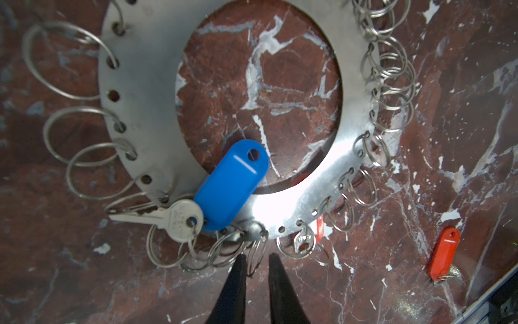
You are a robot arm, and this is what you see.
Q1. Looking at the picture, what's the actual width of the blue key at pixel (229,186)? Give it in centimetres. A rough figure will do. Digits only.
A1. 2

Q2. Estimate the physical length of the blue key at pixel (229,186) from the picture. Give it in centimetres. A rough figure will do. Digits only.
A2. 4

Q3. Compare the blue key at pixel (229,186) with the red-orange key at pixel (450,236): which one is closer to the camera?
A3. blue key

